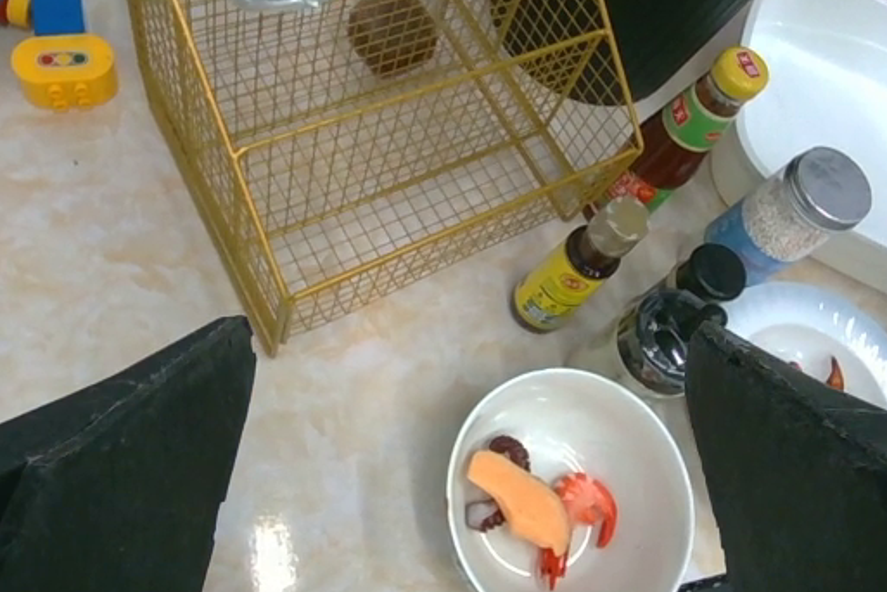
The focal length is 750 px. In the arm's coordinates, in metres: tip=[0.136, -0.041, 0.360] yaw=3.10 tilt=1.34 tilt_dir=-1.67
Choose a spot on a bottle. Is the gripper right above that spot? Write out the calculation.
Bottle: at (559, 286)
Spot straight below the gripper: (310, 527)
Gap right in the image ≈ 0.139 m
Gap up in the image ≈ 0.143 m
Image right, in the arm's axes = (cos(yaw), sin(yaw)) = (cos(3.10), sin(3.10)) = (-0.999, 0.042)
Image up, in the arm's axes = (-sin(yaw), cos(yaw)) = (-0.042, -0.999)
Move = gap right × image right + gap up × image up = 0.139 × (-0.999, 0.042) + 0.143 × (-0.042, -0.999) = (-0.145, -0.137) m
Goal = tip + move = (0.136, -0.041) + (-0.145, -0.137) = (-0.009, -0.178) m
Length of the move = √((-0.145)² + (-0.137)²) = 0.199 m
Lined up (within 0.02 m)? 0.199 ≥ 0.02, so no
